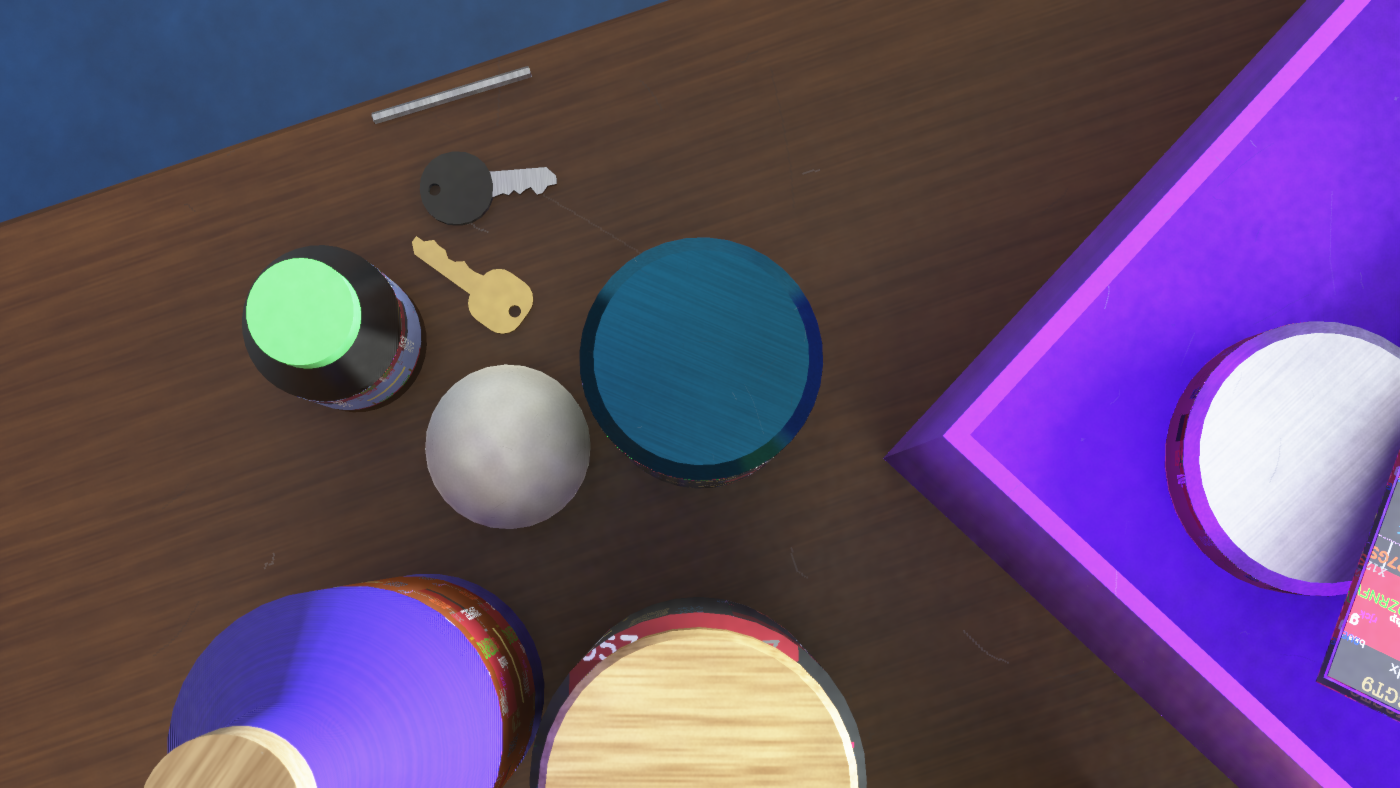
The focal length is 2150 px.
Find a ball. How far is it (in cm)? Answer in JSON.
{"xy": [507, 447], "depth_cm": 64.6}
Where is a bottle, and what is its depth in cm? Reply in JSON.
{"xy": [333, 330], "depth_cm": 59.9}
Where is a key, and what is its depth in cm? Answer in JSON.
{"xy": [474, 186], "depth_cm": 69.9}
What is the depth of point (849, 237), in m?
0.70
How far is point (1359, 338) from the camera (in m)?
0.66
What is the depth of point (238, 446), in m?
0.70
